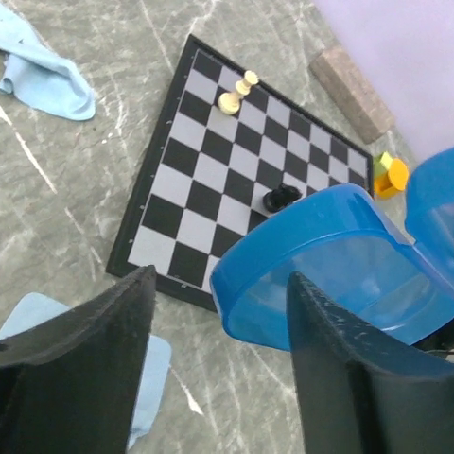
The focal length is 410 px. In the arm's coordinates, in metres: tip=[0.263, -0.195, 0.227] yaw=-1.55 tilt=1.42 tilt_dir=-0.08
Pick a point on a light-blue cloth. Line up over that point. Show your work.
Light-blue cloth: at (43, 80)
Spot straight below the gripper: (79, 366)
Error right in the image ~ -0.082 m
Error up in the image ~ 0.241 m
Image right, in the arm's axes = (cos(yaw), sin(yaw)) = (cos(-1.55), sin(-1.55)) = (0.021, -1.000)
Image up, in the arm's axes = (-sin(yaw), cos(yaw)) = (1.000, 0.021)
Move = error right * image right + error up * image up = -0.082 * (0.021, -1.000) + 0.241 * (1.000, 0.021) = (0.239, 0.087) m
Goal = tip + move = (0.263, -0.195) + (0.239, 0.087) = (0.502, -0.108) m
Length of the move = sqrt(0.239**2 + 0.087**2) = 0.254 m
Lined up to begin with (within 0.02 m)? 0.254 >= 0.02, so no
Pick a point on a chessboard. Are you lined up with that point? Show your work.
Chessboard: at (221, 156)
Spot straight below the gripper: (79, 366)
Error right in the image ~ 0.102 m
Error up in the image ~ 0.225 m
Image right, in the arm's axes = (cos(yaw), sin(yaw)) = (cos(-1.55), sin(-1.55)) = (0.021, -1.000)
Image up, in the arm's axes = (-sin(yaw), cos(yaw)) = (1.000, 0.021)
Move = error right * image right + error up * image up = 0.102 * (0.021, -1.000) + 0.225 * (1.000, 0.021) = (0.227, -0.097) m
Goal = tip + move = (0.263, -0.195) + (0.227, -0.097) = (0.490, -0.292) m
Length of the move = sqrt(0.227**2 + (-0.097)**2) = 0.247 m
Lined up (within 0.02 m)? 0.247 >= 0.02, so no
